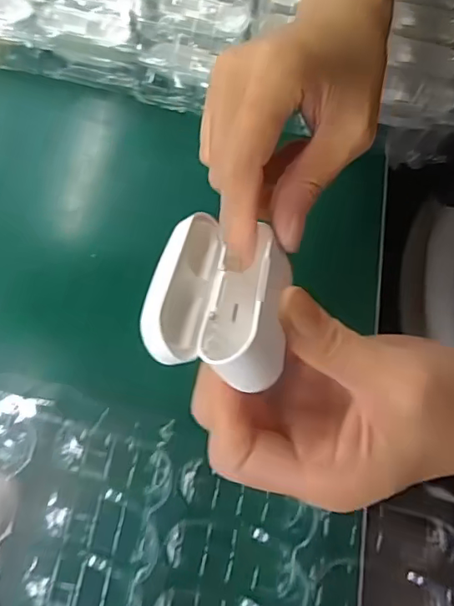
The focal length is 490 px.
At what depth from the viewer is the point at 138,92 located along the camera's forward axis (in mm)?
309

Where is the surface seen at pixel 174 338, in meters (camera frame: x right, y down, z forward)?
(-0.019, 0.007, 0.178)

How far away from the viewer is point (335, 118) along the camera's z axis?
190 millimetres

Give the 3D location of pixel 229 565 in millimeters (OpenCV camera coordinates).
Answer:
(-2, 127, 314)

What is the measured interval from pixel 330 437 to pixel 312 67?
0.144 m

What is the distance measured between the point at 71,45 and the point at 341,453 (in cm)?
28.2

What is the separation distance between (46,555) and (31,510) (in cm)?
2.3

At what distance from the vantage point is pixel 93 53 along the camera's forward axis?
29.5 centimetres

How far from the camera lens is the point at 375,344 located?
0.659ft

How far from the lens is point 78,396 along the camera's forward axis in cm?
30.5

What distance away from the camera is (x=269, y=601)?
0.305 m

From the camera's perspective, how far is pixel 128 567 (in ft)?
0.975

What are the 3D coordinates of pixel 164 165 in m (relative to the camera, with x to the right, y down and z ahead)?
(-0.063, -0.143, 0.452)

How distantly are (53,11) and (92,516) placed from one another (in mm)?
309

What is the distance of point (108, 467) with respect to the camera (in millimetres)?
304

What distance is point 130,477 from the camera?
12.03 inches

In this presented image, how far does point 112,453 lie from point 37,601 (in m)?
0.077
